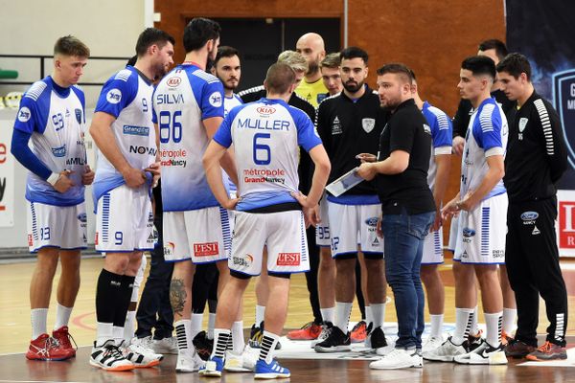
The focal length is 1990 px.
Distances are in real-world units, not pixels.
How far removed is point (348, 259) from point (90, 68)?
17.5 m

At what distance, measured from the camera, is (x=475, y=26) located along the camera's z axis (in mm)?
28625

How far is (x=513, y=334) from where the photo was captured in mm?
15957

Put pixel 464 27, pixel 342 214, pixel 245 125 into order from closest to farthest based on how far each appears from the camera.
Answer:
1. pixel 245 125
2. pixel 342 214
3. pixel 464 27

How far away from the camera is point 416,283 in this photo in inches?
554

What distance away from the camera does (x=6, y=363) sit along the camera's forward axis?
14.2 m

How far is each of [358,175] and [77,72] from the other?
2296 mm

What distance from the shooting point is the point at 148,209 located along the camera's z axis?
14205 millimetres

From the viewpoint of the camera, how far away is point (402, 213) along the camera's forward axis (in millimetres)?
13681

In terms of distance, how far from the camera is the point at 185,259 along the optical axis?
44.5 ft

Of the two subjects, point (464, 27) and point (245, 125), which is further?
point (464, 27)

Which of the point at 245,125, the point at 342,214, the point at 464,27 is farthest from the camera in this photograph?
the point at 464,27

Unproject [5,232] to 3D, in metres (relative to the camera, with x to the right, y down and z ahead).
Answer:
(-3.95, 0.57, 27.89)

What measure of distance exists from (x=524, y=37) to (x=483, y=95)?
13291 mm

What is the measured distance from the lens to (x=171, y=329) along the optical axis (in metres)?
15.6

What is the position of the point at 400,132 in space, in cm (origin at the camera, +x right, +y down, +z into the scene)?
(77, -40, 1359)

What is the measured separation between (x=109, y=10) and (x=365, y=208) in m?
17.8

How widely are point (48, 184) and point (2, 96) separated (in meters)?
17.4

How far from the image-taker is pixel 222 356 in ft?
42.8

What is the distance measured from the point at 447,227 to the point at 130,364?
15.5 meters

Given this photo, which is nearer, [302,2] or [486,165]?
[486,165]

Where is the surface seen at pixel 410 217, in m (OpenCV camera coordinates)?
(0.84, 0.18, 13.67)
